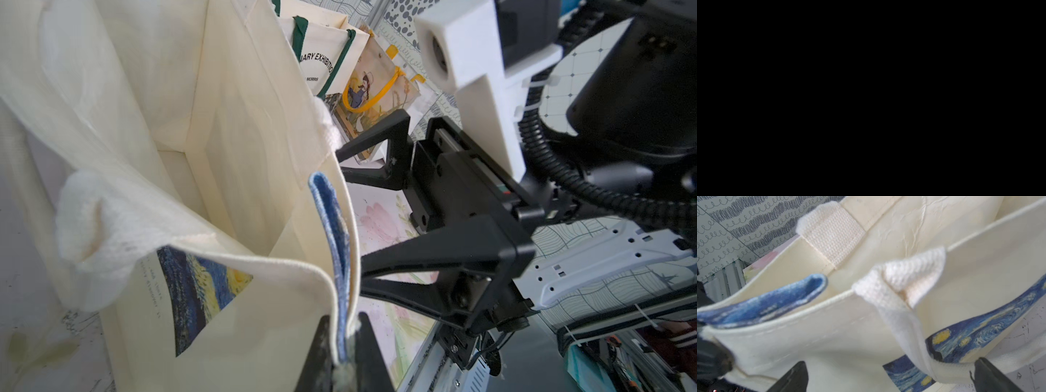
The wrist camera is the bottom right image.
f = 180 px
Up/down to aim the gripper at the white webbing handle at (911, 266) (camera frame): up
